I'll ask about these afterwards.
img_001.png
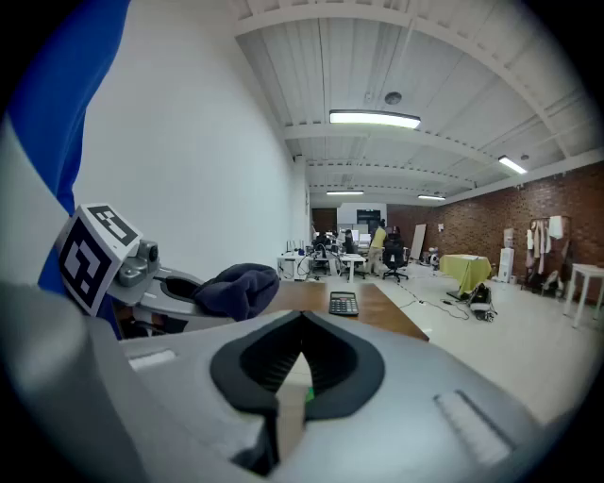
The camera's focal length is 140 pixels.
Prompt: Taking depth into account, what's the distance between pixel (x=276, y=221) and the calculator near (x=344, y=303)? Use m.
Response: Approx. 1.61 meters

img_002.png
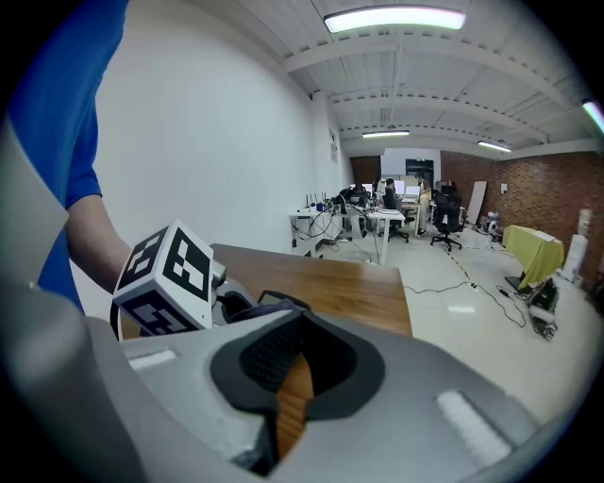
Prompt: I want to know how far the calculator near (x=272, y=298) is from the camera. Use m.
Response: Approx. 0.29 meters

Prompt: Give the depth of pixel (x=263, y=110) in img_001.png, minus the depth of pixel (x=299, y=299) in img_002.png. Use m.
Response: 1.07 meters

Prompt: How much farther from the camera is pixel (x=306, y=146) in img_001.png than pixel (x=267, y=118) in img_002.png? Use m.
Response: 1.49 meters

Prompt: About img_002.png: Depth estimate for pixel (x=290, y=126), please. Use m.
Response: Approx. 1.51 meters

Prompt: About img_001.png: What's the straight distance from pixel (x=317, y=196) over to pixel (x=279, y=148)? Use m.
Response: Approx. 2.66 meters

